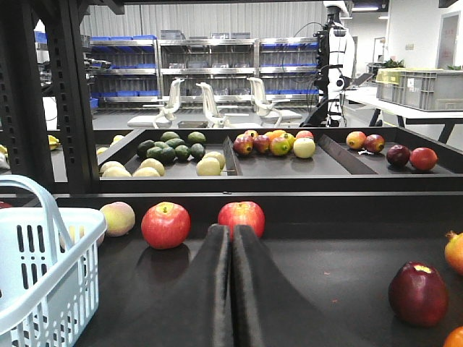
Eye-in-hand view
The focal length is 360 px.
Gripper-to-basket at [48, 281] alignment offset, please. Roughly is fine. 19 centimeters to the left, 18 centimeters down
What distance is the basket at [48, 281] from the camera at? Roughly is fine. 38 centimeters
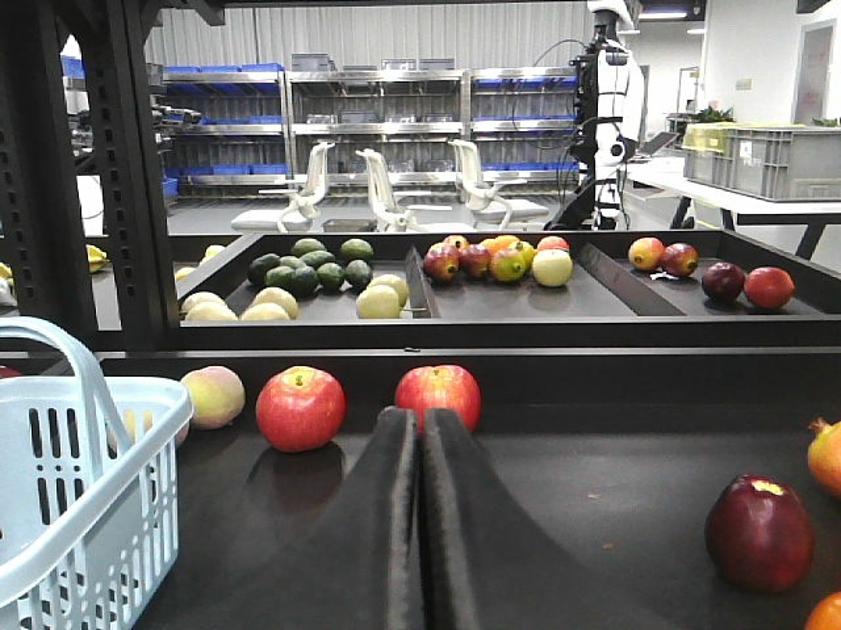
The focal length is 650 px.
Gripper-to-basket at [88, 517] alignment offset, please. Roughly is fine. 19 centimeters to the left, 19 centimeters down
What distance is the basket at [88, 517] from the camera at? Roughly is fine. 38 centimeters
